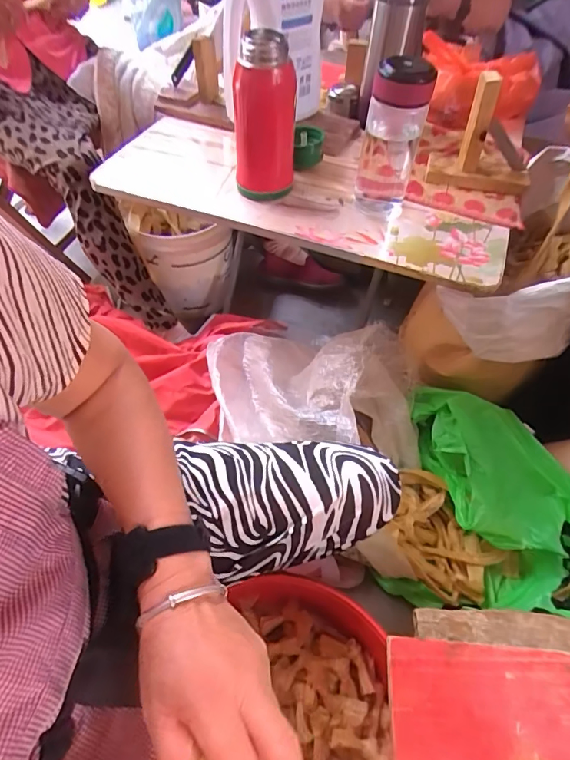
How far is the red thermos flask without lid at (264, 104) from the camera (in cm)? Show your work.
Opposite edges: (264, 28), (264, 201)
Real span ≈ 23.8 cm
Span in pixels = 201 - 28 = 173 px
Focal length ≈ 430 px
Depth = focal length * real span / span in pixels = 430 * 23.8 / 173 = 59.2 cm
